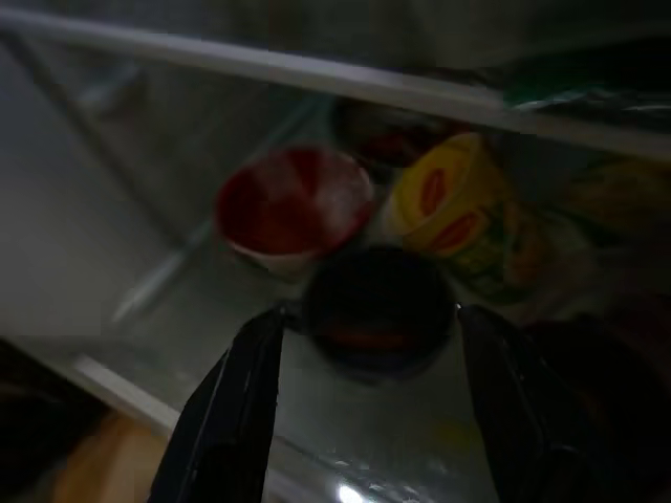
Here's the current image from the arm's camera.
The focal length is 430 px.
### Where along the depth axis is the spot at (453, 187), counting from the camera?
27.5 centimeters

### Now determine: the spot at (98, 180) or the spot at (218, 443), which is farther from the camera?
the spot at (98, 180)

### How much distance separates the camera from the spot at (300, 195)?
38.8 centimeters

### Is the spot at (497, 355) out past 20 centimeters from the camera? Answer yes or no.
no

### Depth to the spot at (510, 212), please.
26.1 centimeters

